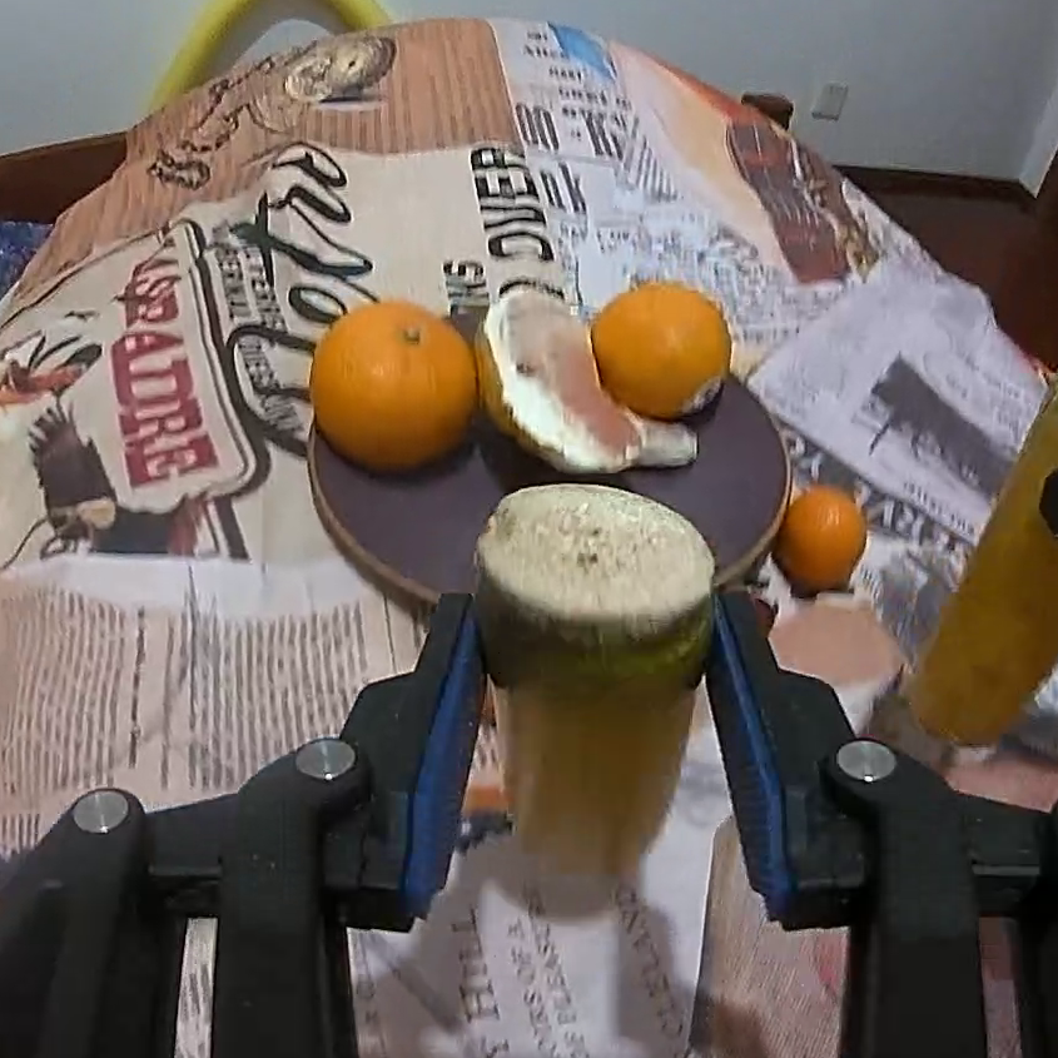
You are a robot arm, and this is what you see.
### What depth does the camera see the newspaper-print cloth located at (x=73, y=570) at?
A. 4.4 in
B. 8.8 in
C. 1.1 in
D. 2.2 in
B

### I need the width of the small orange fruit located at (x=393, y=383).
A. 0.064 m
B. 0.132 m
A

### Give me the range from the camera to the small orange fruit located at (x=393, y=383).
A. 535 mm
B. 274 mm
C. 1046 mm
B

